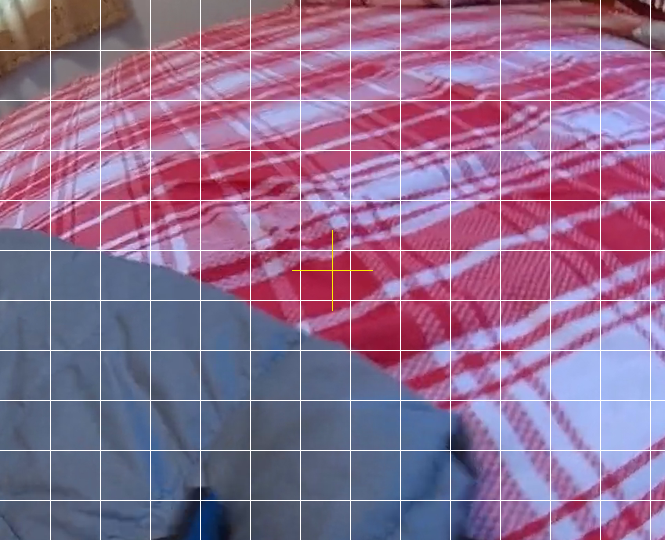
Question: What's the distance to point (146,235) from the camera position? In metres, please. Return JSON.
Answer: {"answer_m": 0.252}

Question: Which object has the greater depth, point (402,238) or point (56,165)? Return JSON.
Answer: {"answer": "point (56,165)"}

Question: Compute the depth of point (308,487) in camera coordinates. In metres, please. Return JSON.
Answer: {"answer_m": 0.094}

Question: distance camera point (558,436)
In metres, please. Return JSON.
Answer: {"answer_m": 0.120}

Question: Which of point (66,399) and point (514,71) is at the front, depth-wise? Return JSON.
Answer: {"answer": "point (66,399)"}

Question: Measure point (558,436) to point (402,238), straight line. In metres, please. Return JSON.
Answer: {"answer_m": 0.110}

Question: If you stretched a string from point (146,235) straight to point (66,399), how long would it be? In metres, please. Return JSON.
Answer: {"answer_m": 0.126}

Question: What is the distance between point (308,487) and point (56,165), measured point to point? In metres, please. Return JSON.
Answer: {"answer_m": 0.462}

